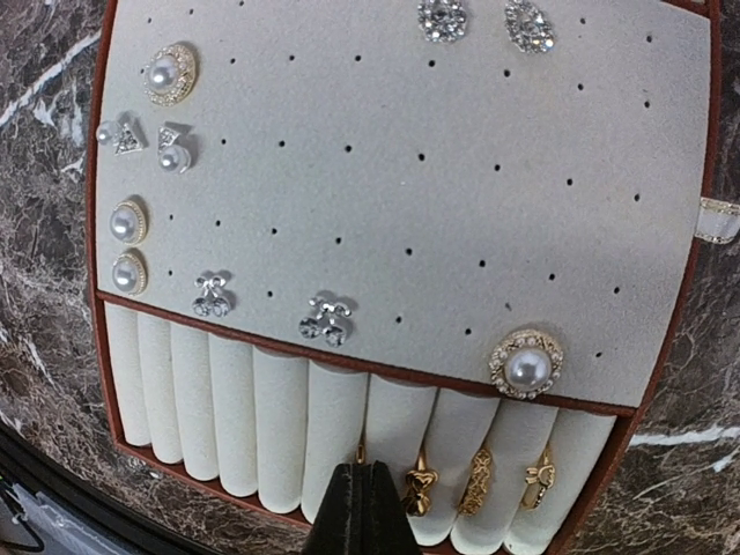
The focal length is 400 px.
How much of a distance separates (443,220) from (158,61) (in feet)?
0.248

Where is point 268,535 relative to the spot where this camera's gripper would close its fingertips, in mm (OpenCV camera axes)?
(-39, 58, 49)

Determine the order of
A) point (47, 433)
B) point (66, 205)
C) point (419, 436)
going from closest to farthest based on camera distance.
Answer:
point (419, 436) < point (66, 205) < point (47, 433)

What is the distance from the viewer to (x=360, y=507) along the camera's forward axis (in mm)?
74

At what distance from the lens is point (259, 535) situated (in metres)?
0.144

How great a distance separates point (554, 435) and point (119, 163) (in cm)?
12.9

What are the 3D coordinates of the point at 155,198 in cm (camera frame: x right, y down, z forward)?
(-5.1, -2.0, 8.8)

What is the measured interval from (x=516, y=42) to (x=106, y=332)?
0.134 metres

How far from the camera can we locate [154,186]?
88 millimetres

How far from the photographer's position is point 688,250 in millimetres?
61

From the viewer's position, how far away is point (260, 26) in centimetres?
7.2

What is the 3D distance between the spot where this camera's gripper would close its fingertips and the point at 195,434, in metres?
0.051

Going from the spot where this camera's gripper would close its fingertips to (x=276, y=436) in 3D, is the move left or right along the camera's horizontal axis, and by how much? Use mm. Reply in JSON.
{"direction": "left", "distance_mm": 22}

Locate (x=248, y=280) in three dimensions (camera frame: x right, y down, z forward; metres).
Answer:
(-0.025, 0.000, 0.087)

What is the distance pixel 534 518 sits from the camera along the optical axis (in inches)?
3.39

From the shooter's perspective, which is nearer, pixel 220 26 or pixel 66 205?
pixel 220 26

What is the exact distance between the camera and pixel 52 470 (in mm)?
193

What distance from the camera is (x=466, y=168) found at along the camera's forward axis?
0.070 metres

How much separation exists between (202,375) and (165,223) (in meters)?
0.041

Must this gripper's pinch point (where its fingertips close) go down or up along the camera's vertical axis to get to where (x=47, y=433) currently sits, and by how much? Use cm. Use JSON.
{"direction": "down", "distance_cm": 4.2}

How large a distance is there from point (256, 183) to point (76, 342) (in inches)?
5.15

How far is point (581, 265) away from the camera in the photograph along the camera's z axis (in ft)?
0.224

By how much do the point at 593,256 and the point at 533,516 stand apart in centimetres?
7.1

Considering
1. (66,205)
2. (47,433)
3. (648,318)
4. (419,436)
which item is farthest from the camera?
(47,433)

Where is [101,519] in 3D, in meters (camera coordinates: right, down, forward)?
(-0.167, 0.157, 0.186)

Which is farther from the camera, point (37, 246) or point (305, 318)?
point (37, 246)

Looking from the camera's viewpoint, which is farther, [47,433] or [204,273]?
[47,433]
